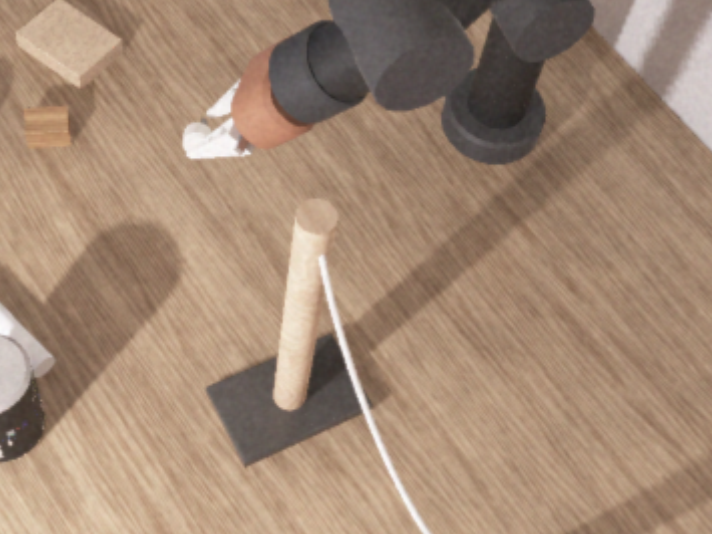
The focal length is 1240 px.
Does point (203, 155) sit beyond the 1.8ft mark from the camera? True or false?
Answer: True
Next: point (299, 338) or point (468, 93), which is closer to the camera?
Answer: Point (299, 338)
How far apart, point to point, are the box seen at (69, 43) and the block seen at (47, 127)?
Answer: Approximately 0.4ft
What's farther from the viewpoint: point (49, 362) or the box seen at (69, 43)?
Answer: The box seen at (69, 43)
